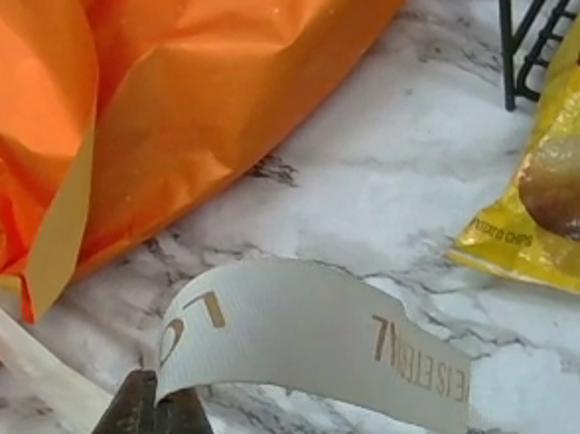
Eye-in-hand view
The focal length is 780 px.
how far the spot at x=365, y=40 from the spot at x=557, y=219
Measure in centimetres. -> Approximately 13.6 centimeters.
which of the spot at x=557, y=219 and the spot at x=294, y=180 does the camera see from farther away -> The spot at x=294, y=180.
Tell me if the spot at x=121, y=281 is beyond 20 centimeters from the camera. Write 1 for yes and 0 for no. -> 1
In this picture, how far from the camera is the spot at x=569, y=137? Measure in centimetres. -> Approximately 36.7 centimeters.
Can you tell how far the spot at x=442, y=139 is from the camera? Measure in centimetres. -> Approximately 44.1 centimeters.
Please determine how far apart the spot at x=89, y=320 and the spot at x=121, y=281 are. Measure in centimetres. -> Approximately 3.1 centimeters.
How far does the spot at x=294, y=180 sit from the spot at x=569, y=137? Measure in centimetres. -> Approximately 15.2 centimeters.
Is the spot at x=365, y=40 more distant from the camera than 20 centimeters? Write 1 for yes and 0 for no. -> 1
